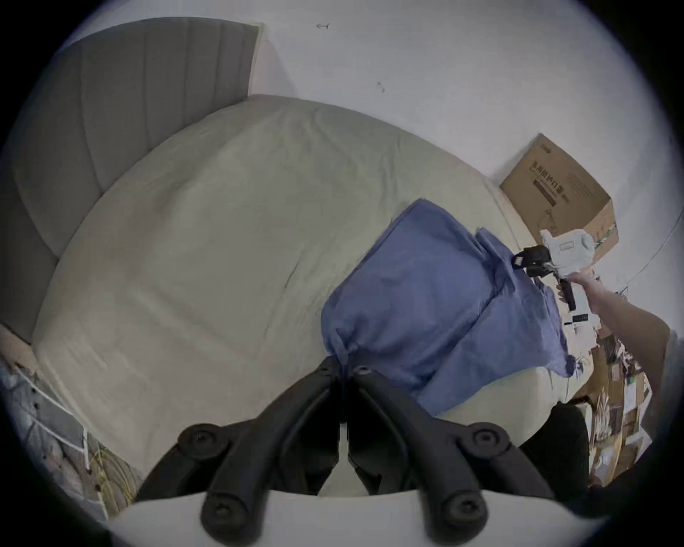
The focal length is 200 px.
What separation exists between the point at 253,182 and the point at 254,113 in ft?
1.376

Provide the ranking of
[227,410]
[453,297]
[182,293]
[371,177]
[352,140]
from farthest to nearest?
[352,140] → [371,177] → [453,297] → [182,293] → [227,410]

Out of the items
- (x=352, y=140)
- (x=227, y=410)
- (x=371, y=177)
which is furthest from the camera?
(x=352, y=140)

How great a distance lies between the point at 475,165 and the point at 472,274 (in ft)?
3.344

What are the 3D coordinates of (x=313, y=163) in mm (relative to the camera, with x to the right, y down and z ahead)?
(-55, -214, 352)

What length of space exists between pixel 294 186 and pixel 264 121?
0.346 metres

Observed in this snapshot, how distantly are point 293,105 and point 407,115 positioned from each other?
1.773ft

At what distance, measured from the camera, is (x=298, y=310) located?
19.8cm

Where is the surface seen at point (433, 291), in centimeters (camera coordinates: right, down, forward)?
(12.9, 2.4, 26.8)

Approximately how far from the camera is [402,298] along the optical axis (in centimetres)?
24.3

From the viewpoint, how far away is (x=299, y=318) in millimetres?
194

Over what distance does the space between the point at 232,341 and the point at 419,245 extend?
11.23 inches

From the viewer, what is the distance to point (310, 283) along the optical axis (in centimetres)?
21.8

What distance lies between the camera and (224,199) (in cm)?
24.5

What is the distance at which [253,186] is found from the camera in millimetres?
274

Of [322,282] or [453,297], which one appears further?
[453,297]

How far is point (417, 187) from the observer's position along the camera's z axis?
430 mm

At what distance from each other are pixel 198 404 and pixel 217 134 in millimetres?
529

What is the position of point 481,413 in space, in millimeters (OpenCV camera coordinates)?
(186, 187, 186)

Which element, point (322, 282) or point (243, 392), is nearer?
point (243, 392)

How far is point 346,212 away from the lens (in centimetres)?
29.8

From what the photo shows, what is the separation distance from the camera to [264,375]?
0.509 feet
